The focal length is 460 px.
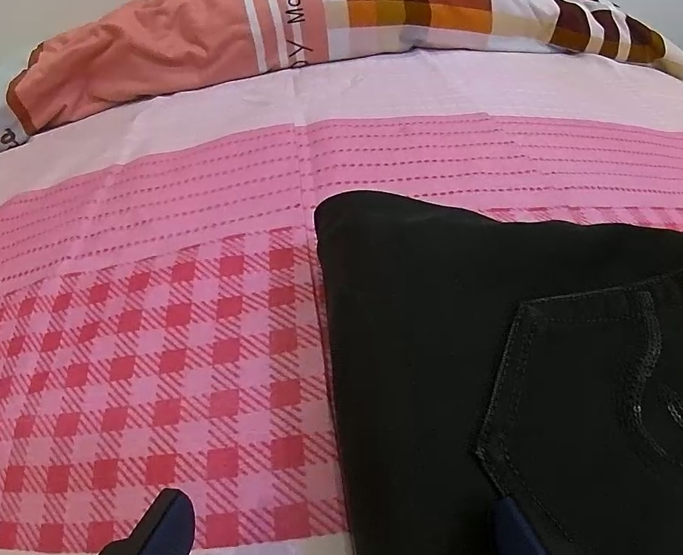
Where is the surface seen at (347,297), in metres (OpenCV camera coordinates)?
(0.002, 0.007, 0.154)

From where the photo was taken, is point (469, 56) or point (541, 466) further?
point (469, 56)

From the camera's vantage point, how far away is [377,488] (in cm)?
11.4

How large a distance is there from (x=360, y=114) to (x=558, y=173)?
0.514 ft

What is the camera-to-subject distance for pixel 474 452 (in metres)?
0.115

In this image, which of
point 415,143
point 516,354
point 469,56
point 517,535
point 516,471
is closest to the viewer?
point 517,535

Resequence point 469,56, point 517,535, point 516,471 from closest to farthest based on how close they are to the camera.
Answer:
point 517,535
point 516,471
point 469,56

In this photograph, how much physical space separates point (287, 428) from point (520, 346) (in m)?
0.090

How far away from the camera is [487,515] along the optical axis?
0.103 metres

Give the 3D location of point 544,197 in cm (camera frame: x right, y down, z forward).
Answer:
(12.4, -5.4, 26.2)

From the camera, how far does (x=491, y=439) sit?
11.7 cm

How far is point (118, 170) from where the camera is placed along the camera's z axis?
0.324 m

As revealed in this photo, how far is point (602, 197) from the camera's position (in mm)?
265

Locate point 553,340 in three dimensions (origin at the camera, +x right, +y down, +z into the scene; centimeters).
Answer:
(7.0, 1.8, 13.7)

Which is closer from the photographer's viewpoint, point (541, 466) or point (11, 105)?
point (541, 466)

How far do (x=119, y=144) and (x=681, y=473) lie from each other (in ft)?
1.421

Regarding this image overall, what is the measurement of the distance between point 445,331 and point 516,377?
26 millimetres

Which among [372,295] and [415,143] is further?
[415,143]

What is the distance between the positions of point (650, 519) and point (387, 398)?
0.298 ft

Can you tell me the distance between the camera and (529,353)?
0.441 ft

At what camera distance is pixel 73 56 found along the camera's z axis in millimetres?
393

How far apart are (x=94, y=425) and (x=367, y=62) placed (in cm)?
42.6

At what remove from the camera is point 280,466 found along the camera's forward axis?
0.504 feet
